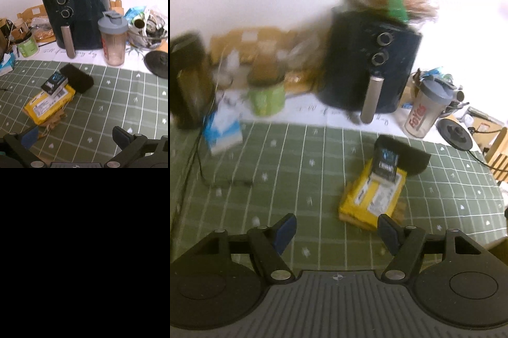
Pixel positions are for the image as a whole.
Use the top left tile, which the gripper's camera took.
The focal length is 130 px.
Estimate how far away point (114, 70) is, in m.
0.44
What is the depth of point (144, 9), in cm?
36.4
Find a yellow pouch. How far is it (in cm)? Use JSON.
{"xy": [49, 105], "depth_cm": 37.7}
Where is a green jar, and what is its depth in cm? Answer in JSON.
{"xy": [28, 46], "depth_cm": 56.3}
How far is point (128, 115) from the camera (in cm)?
34.0
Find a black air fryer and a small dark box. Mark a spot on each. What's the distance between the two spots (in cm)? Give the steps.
Black air fryer: at (77, 17), depth ≈ 40.1 cm
Small dark box: at (54, 85), depth ≈ 37.3 cm
Difference across the image ≈ 25.7 cm
Depth difference = 40.1 - 37.3 = 2.8 cm
Straight-line distance = √(difference across the image² + depth difference²) = √(25.7² + 2.8²) = 25.9 cm
